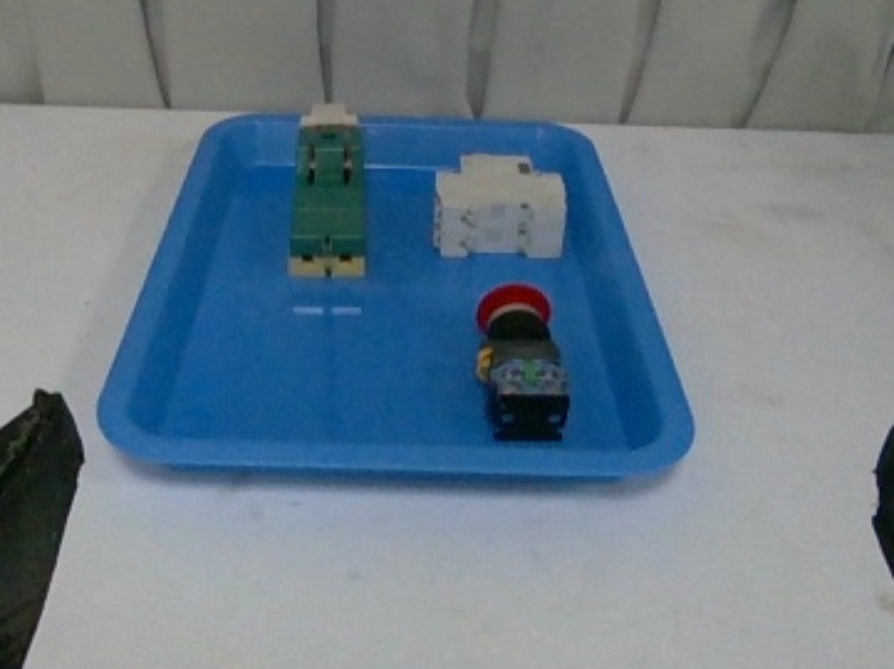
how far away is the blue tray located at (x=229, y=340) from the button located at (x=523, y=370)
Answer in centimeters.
About 15.9 centimetres.

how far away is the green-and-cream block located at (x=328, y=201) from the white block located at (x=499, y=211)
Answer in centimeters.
About 10.1 centimetres.

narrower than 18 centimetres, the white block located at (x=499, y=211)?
Yep.

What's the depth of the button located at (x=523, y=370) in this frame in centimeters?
About 45.8 centimetres.

